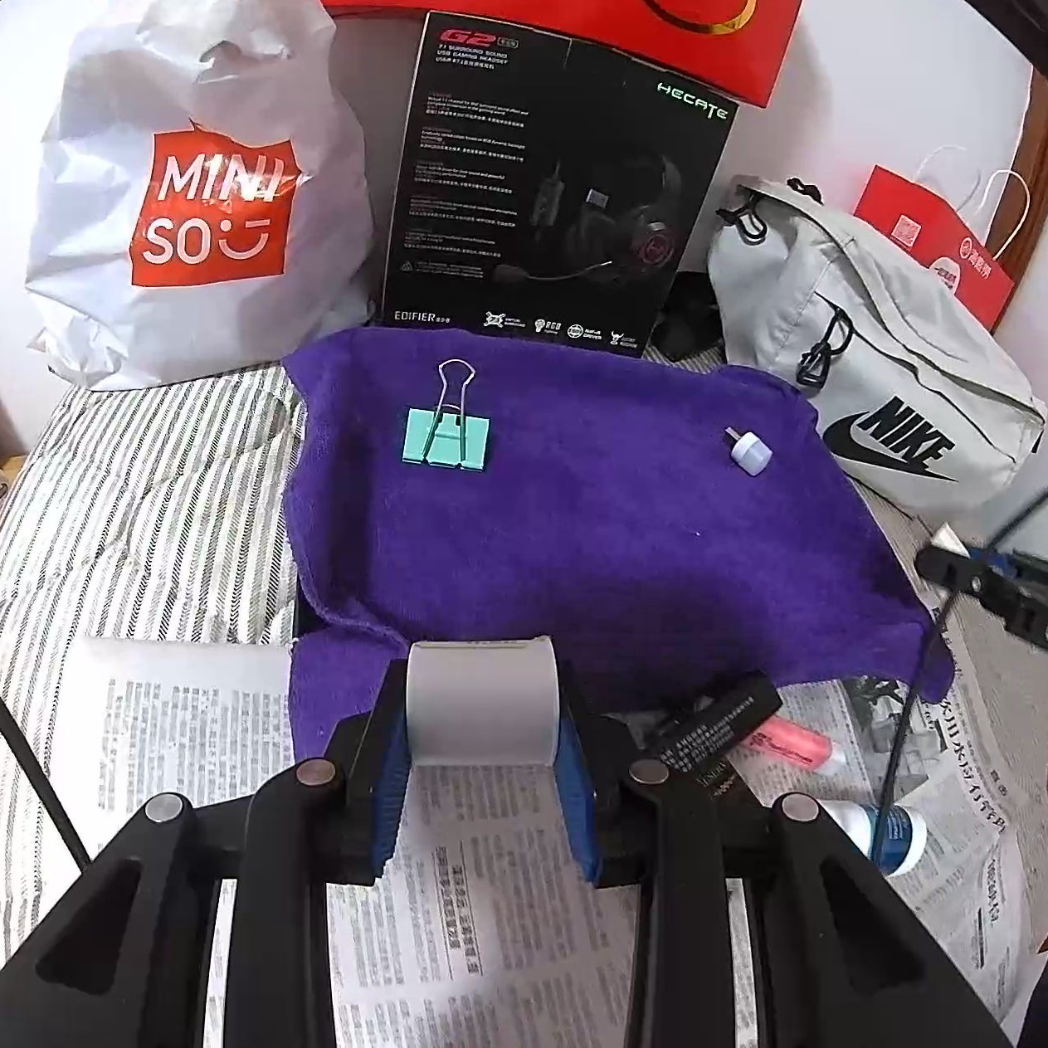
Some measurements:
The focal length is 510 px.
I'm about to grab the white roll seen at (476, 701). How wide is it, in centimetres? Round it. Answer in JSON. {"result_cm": 3}
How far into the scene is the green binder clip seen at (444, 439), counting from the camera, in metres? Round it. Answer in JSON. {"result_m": 0.25}
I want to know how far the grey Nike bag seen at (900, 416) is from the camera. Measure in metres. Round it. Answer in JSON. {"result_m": 0.29}
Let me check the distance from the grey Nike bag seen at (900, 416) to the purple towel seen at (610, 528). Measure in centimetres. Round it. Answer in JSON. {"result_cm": 28}
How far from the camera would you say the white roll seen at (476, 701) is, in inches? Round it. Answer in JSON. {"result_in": 4}
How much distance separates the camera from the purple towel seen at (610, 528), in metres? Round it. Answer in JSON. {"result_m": 0.25}
